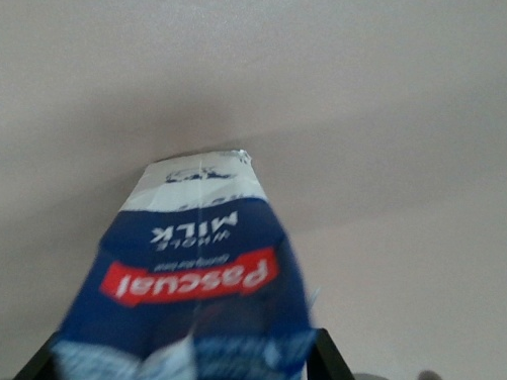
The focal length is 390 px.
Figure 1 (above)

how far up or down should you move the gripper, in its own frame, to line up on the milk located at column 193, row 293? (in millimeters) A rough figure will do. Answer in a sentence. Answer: The TCP, moving up or down in the tool frame to center on the milk located at column 193, row 293, needs to go 37 mm up.
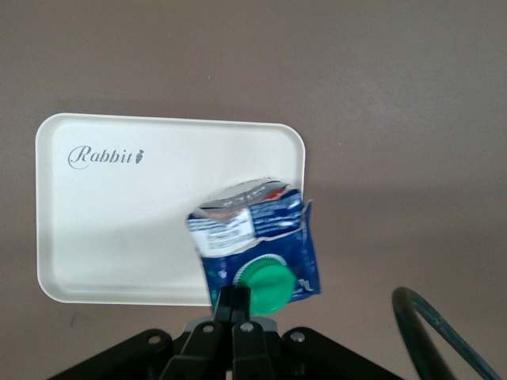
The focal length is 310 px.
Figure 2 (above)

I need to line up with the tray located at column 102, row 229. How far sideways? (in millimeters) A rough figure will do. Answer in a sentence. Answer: Seen from the wrist camera, the tray located at column 102, row 229 is offset from the fingertips by 167 mm to the left.
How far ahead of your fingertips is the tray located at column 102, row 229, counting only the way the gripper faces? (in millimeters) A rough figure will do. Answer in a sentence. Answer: Counting only the direction the gripper points, the tray located at column 102, row 229 is ahead of the jaw tips by 196 mm.
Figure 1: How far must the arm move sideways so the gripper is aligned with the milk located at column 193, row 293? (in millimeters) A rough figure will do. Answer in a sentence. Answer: The horizontal offset in the image from the tool tip to the milk located at column 193, row 293 is 4 mm to the right.
